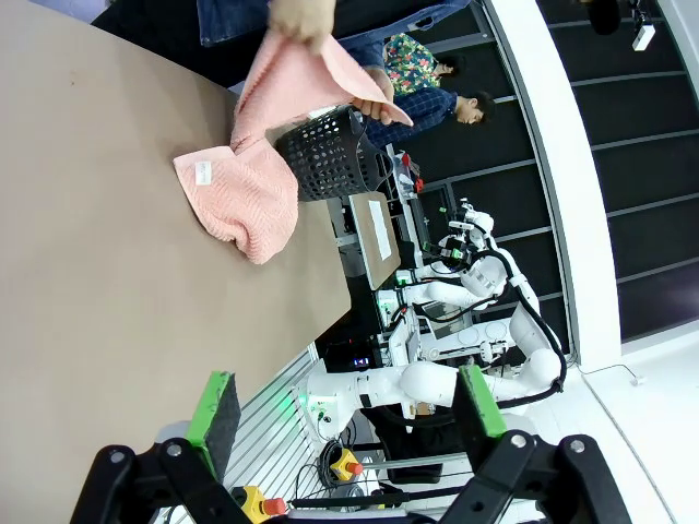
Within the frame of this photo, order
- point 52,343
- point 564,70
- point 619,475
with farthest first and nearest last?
point 564,70, point 619,475, point 52,343

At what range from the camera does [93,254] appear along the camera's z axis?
38.3 centimetres

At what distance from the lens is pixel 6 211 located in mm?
274

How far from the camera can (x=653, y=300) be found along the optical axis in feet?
12.71

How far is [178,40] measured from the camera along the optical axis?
58.2cm

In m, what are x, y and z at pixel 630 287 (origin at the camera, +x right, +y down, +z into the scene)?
(3.444, 0.236, 3.966)

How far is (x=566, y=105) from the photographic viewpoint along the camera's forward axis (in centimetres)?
395.7

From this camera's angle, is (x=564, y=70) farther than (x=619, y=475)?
Yes

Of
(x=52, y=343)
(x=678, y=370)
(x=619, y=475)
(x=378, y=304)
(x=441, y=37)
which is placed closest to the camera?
(x=52, y=343)

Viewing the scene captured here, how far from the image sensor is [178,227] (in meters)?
0.54

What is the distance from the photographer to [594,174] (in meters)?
3.96

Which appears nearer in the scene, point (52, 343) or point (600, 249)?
point (52, 343)

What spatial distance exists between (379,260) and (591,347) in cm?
351.0

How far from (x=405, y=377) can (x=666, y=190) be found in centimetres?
470.4

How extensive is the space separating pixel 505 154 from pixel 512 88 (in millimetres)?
897

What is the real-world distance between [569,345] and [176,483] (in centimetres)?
544.3

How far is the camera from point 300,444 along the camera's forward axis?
1.04 meters

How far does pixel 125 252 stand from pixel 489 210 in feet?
15.74

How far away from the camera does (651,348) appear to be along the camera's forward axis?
3839 mm

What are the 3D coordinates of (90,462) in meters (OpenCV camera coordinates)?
(-0.261, 0.197, 0.307)

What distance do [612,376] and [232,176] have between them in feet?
15.59

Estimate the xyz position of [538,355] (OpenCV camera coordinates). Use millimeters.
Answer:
(485, 221, 911)

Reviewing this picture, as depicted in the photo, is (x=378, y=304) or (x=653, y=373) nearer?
(x=378, y=304)
